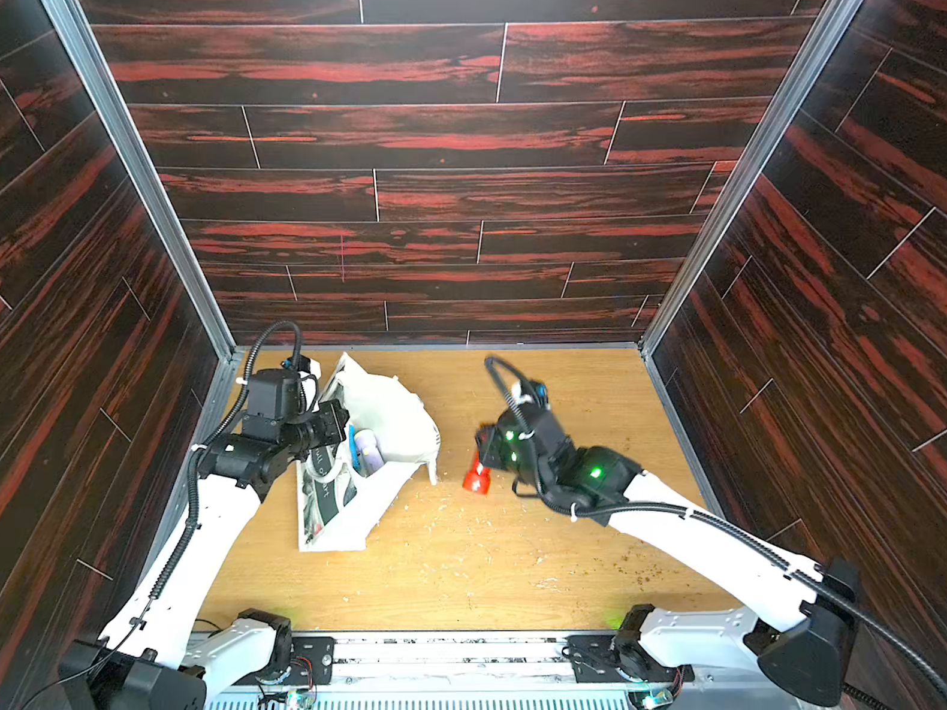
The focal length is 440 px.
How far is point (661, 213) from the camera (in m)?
0.947
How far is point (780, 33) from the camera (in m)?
0.711
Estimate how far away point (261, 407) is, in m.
0.551
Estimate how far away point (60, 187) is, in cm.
69.8
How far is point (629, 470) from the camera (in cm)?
51.0
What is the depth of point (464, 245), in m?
0.987
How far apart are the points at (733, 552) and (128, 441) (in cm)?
96.6
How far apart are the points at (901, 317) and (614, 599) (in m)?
0.623
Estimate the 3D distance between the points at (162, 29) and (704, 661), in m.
1.210
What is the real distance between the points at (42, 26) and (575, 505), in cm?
104.3
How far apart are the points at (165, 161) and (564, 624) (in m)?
1.151
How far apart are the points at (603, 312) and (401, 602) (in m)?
0.869
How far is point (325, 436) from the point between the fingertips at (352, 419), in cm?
10.9
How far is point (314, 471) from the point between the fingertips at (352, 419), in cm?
13.9
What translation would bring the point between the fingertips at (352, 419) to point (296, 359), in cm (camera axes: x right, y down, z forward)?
-6.4, -9.6, -11.7
